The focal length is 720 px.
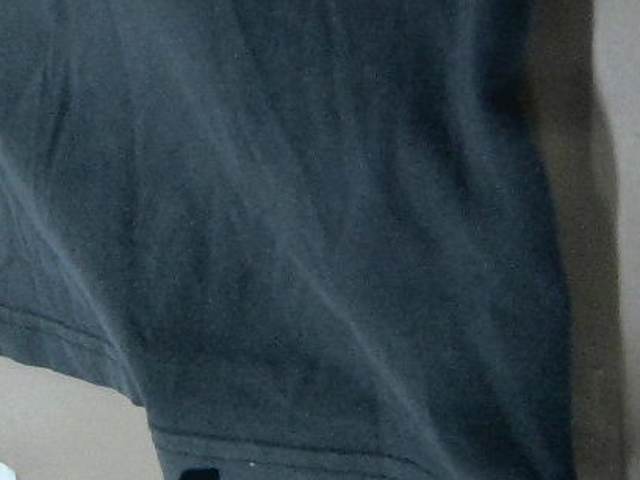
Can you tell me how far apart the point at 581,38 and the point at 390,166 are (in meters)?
0.050

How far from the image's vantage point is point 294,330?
206 millimetres

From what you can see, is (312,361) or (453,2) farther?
(312,361)

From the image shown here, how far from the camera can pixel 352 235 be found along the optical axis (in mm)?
173

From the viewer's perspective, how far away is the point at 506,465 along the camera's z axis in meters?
0.164

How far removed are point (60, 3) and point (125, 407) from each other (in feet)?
0.491

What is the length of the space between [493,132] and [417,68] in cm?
2.3

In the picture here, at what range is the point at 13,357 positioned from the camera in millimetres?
316

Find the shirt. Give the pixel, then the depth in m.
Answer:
(262,130), 0.181 m

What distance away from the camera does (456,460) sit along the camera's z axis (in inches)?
6.70

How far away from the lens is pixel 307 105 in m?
0.172

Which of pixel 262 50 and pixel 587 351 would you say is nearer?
pixel 587 351

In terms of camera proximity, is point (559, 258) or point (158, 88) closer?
point (559, 258)

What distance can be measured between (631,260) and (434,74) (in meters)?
0.055

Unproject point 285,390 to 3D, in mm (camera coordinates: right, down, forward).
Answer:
(-10, 44, 212)

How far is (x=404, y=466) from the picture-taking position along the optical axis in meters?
0.195

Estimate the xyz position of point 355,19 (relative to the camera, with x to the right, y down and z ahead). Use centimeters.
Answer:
(0.8, -4.8, 15.7)

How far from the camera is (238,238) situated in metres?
0.207
